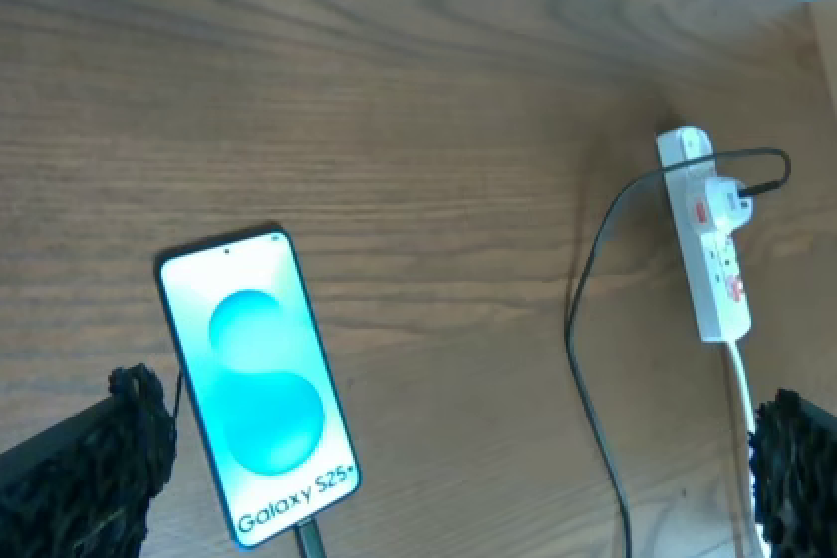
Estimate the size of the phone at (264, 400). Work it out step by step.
Real size ≈ 16.0 cm
Edges: (216, 238), (300, 521)
Size in pixels = √((300 − 216)² + (521 − 238)²) = 295 px
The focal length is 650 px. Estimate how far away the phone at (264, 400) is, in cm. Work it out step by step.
Depth = focal length × real size ÷ size in pixels = 650 × 16.0 ÷ 295 = 35.3 cm
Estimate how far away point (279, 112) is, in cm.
39.9
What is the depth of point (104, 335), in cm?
31.7
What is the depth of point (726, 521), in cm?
57.6
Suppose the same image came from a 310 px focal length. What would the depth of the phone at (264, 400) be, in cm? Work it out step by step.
Depth = focal length × real size ÷ size in pixels = 310 × 16.0 ÷ 295 = 16.8 cm
